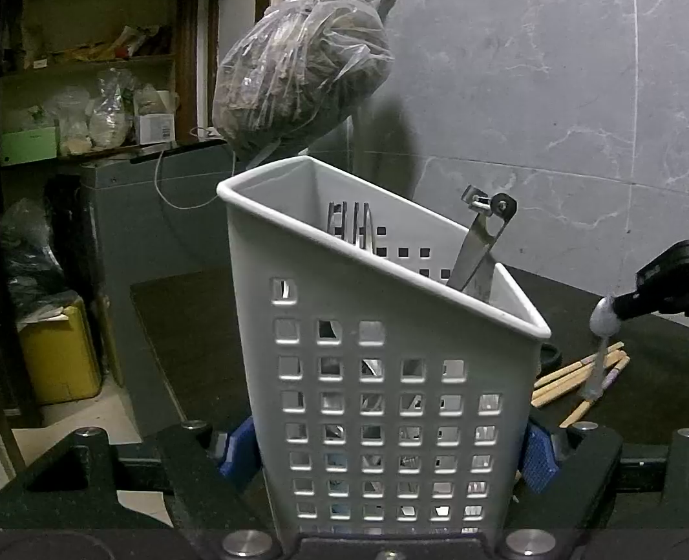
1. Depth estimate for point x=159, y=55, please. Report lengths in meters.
Point x=159, y=55 sits about 1.708 m away.
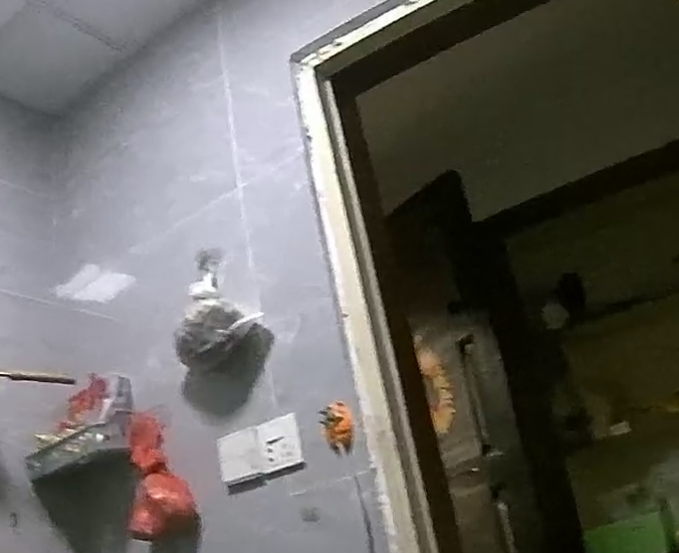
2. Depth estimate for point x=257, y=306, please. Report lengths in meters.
Point x=257, y=306 sits about 1.369 m away.
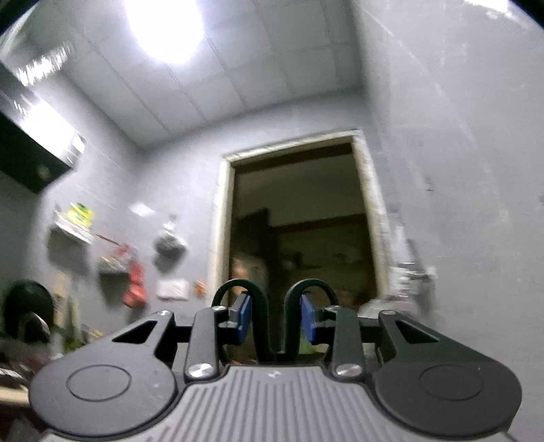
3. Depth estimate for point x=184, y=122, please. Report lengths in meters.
Point x=184, y=122 sits about 1.520 m away.
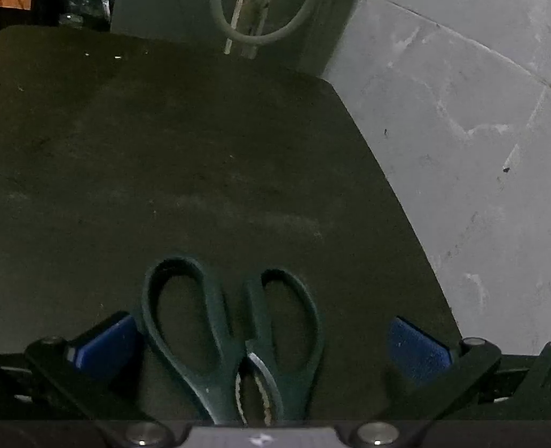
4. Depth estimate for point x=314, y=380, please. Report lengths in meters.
Point x=314, y=380 sits about 0.163 m away.
